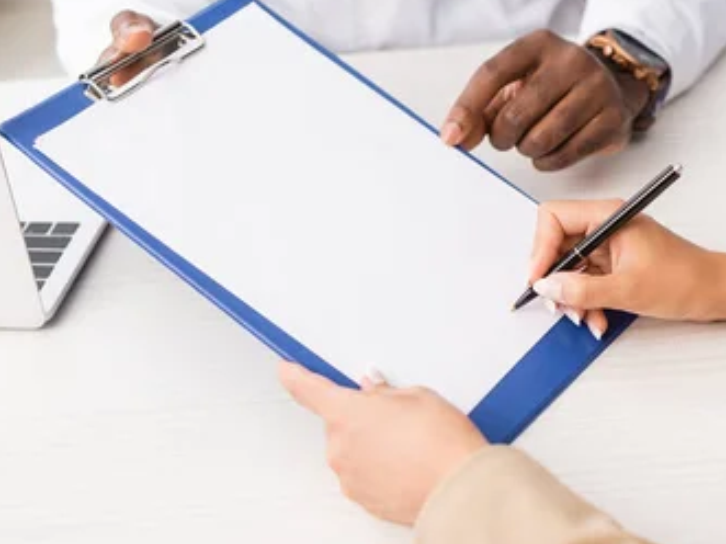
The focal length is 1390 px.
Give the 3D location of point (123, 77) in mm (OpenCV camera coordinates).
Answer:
(-168, -137, 991)

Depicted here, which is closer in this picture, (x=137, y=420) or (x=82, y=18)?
(x=137, y=420)

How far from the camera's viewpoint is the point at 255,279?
0.88m

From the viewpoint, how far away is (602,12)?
1.19m

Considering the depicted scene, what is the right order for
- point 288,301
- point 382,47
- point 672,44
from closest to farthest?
point 288,301
point 672,44
point 382,47

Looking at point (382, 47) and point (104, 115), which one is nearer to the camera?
point (104, 115)

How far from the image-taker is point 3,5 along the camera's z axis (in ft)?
8.90

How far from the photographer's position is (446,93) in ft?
3.80

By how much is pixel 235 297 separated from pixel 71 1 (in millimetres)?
555

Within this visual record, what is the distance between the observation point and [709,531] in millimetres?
762

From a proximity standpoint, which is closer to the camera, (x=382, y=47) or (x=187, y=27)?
(x=187, y=27)

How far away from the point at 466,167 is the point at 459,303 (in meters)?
0.13

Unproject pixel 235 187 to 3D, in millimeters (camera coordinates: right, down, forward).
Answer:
(-84, -56, 929)

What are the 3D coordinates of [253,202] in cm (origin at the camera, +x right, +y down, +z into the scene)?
(-7, -5, 92)

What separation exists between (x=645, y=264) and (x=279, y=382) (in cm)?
25

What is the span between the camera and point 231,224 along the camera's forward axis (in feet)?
2.97

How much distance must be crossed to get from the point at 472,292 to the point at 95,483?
10.3 inches

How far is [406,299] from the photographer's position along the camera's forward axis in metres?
0.89

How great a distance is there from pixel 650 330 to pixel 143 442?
330 millimetres

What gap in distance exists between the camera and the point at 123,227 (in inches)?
34.7

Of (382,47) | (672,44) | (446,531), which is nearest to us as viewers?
(446,531)

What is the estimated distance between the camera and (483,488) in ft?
2.41

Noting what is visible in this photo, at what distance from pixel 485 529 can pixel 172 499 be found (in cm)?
21
